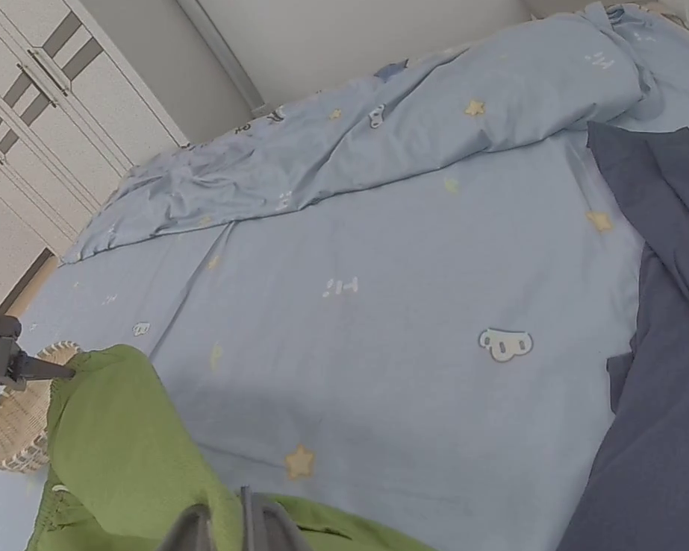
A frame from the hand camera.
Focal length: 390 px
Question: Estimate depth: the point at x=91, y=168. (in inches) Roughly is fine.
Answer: Maybe 58in.

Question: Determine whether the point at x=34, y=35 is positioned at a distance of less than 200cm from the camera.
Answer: yes

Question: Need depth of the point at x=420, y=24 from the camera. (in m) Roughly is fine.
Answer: Approximately 1.36m.

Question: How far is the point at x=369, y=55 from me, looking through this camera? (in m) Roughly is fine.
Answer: It's about 1.49m away.

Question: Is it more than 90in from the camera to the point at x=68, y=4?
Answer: no

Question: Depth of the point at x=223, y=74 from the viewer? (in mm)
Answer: Estimated at 1573mm.

